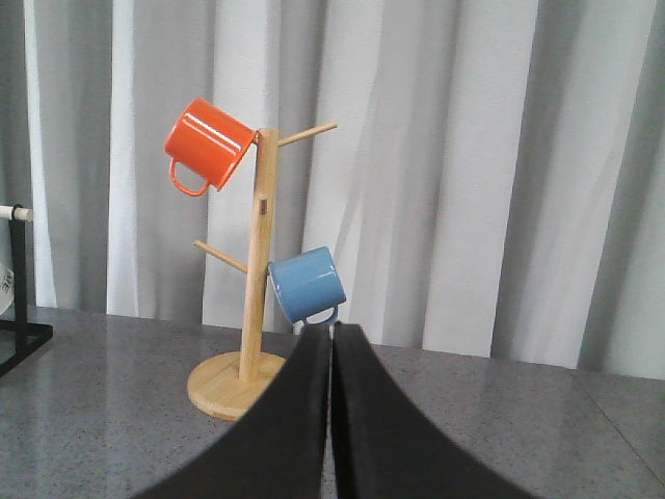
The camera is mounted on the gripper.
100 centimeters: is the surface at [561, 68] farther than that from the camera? No
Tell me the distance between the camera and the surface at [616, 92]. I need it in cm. 61.3 centimeters
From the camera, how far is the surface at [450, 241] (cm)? 68.2 centimeters
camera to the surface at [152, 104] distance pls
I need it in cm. 66.4 centimeters
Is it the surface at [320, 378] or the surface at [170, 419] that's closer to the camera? The surface at [320, 378]
